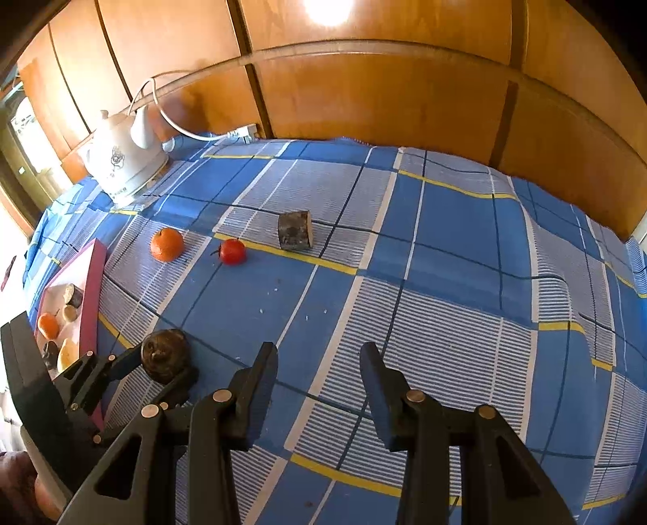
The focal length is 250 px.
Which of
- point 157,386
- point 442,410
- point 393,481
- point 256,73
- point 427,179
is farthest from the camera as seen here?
point 256,73

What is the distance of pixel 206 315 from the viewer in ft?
0.688

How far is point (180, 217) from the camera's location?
0.948 feet

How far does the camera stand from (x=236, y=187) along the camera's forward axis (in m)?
0.306

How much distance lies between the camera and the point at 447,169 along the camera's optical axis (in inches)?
10.80

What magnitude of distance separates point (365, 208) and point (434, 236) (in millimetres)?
78

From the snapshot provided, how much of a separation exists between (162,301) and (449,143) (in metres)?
0.429

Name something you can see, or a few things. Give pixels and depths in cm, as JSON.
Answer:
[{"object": "cloth", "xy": [445, 283], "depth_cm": 19.5}]

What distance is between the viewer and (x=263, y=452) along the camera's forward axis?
14.3 centimetres

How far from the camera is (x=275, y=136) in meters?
0.397

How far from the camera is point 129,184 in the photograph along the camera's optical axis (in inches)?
13.03

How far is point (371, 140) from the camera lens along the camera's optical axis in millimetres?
340

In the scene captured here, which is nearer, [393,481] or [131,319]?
[393,481]

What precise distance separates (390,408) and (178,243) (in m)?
0.259

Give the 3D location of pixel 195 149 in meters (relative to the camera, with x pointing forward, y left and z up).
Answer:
(0.420, 0.257, 0.277)

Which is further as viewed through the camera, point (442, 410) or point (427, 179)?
point (427, 179)

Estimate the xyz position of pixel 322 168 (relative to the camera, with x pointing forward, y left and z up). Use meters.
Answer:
(0.300, -0.006, 0.148)

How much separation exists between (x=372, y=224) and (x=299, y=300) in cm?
10.6
